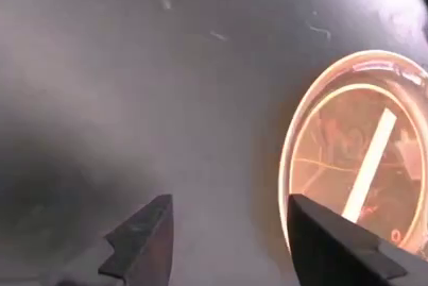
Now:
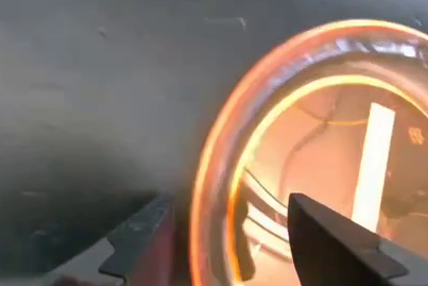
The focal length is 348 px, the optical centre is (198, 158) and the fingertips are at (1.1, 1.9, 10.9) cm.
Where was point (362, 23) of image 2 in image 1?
[396, 55]
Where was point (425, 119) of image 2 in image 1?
[410, 124]
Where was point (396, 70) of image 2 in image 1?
[404, 89]
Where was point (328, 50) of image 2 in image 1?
[372, 66]
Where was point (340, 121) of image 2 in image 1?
[367, 113]
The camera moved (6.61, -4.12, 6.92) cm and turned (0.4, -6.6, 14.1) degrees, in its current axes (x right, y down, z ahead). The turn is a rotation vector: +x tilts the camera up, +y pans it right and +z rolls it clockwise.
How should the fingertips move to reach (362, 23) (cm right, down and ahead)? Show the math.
Match in image 1: (396, 55)
Lens distortion: small
Without the rotation = (396, 55) rotated by (-0.4, 6.6, -14.1) degrees = (418, -3)
Disparity in x = 418 - 362 = 56 px
Pixels from centre = 418 - 198 = 220 px
Depth = (focal length * move right - pixels from centre * move ahead) / disparity = (348 * 6.61 - 220 * 6.92) / 56 = (2300.28 - 1522.4) / 56 = 777.88 / 56 = 13.9 cm
Right of the camera = (x - centre x) * depth / focal length = (362 - 198) * 13.9 / 348 = 6.6 cm
Down from the camera = (y - centre y) * depth / focal length = (23 - 158) * 13.9 / 348 = -5.4 cm
Offset = (right, down, depth) - fingertips = (6.6, -5.4, 13.9) - (1.1, 1.9, 10.9) = (5.5, -7.3, 3.0) cm
Between the fingers? no
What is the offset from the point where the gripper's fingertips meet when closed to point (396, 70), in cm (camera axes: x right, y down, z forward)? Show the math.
Match in image 1: (404, 89)
Lens distortion: small
Without the rotation = (404, 89) rotated by (-0.4, 6.6, -14.1) degrees = (436, 30)
Disparity in x = 436 - 396 = 40 px
Pixels from centre = 436 - 198 = 238 px
Depth = (focal length * move right - pixels from centre * move ahead) / disparity = (348 * 6.61 - 238 * 6.92) / 40 = (2300.28 - 1646.96) / 40 = 653.32 / 40 = 16.3 cm
Right of the camera = (x - centre x) * depth / focal length = (396 - 198) * 16.3 / 348 = 9.3 cm
Down from the camera = (y - centre y) * depth / focal length = (70 - 158) * 16.3 / 348 = -4.1 cm
Offset = (right, down, depth) - fingertips = (9.3, -4.1, 16.3) - (1.1, 1.9, 10.9) = (8.2, -6.0, 5.4) cm
Between the fingers? no
